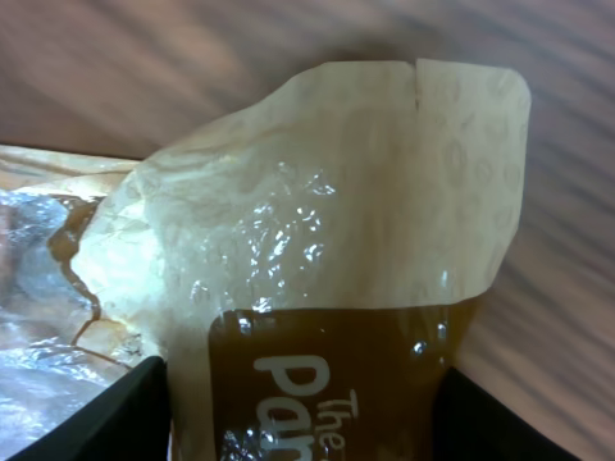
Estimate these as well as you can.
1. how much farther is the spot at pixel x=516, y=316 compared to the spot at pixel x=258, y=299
approximately 26 mm
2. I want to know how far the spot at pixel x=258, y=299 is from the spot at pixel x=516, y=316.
approximately 75 mm
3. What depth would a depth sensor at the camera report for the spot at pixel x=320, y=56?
approximately 108 mm
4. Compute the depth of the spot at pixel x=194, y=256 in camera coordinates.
approximately 94 mm
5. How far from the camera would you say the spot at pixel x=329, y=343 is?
approximately 89 mm
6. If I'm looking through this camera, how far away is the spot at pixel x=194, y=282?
approximately 93 mm
